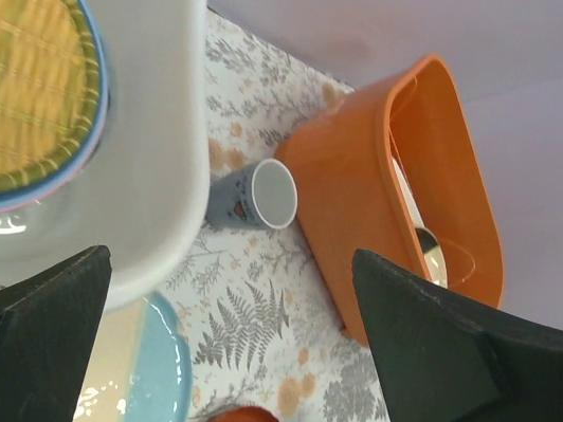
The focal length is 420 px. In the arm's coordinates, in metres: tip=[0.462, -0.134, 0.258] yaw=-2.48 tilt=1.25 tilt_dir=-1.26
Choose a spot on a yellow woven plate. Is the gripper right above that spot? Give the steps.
Yellow woven plate: pixel (5, 81)
Going straight down, the gripper lands at: (9, 279)
Gap right in the picture ≈ -0.042 m
Gap up in the picture ≈ 0.114 m
Picture right, in the arm's axes = (cos(yaw), sin(yaw)) = (cos(-2.48), sin(-2.48)) = (-0.789, -0.614)
Picture up, in the arm's axes = (-sin(yaw), cos(yaw)) = (0.614, -0.789)
Move = gap right · picture right + gap up · picture up = -0.042 · (-0.789, -0.614) + 0.114 · (0.614, -0.789) = (0.103, -0.064) m
Target = tip + move = (0.462, -0.134) + (0.103, -0.064) = (0.565, -0.198) m
Distance to move = √(0.103² + (-0.064)²) = 0.121 m
Lined up (within 0.02 m)? 0.121 ≥ 0.02, so no
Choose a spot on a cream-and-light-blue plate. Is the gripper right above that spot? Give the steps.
Cream-and-light-blue plate: pixel (134, 396)
Going straight down, the gripper lands at: (9, 279)
Gap right in the picture ≈ 0.106 m
Gap up in the picture ≈ -0.094 m
Picture right, in the arm's axes = (cos(yaw), sin(yaw)) = (cos(-2.48), sin(-2.48)) = (-0.789, -0.614)
Picture up, in the arm's axes = (-sin(yaw), cos(yaw)) = (0.614, -0.789)
Move = gap right · picture right + gap up · picture up = 0.106 · (-0.789, -0.614) + (-0.094) · (0.614, -0.789) = (-0.141, 0.009) m
Target = tip + move = (0.462, -0.134) + (-0.141, 0.009) = (0.321, -0.125) m
Distance to move = √((-0.141)² + 0.009²) = 0.141 m
Lined up (within 0.02 m)? 0.141 ≥ 0.02, so no
